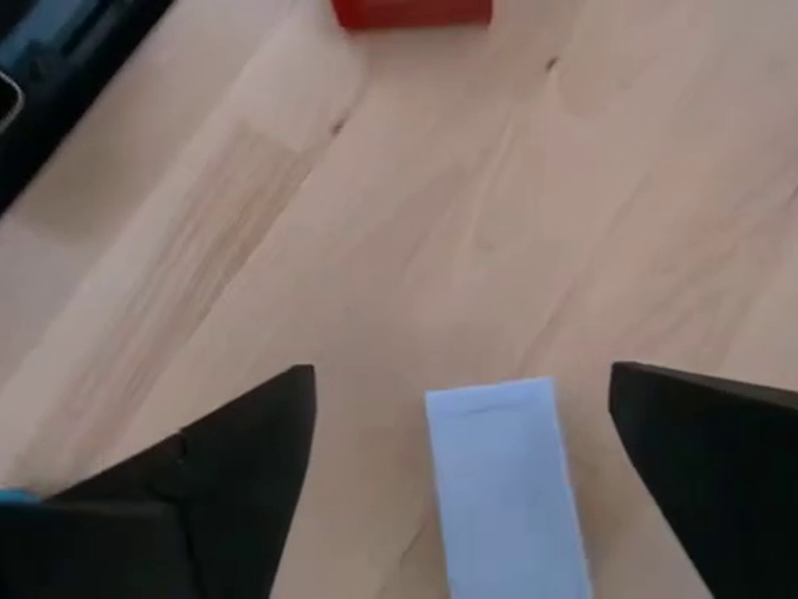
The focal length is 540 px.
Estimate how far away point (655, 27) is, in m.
0.18
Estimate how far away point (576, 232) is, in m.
0.17
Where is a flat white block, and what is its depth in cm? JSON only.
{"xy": [507, 483], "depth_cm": 14.0}
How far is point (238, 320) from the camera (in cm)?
17.7
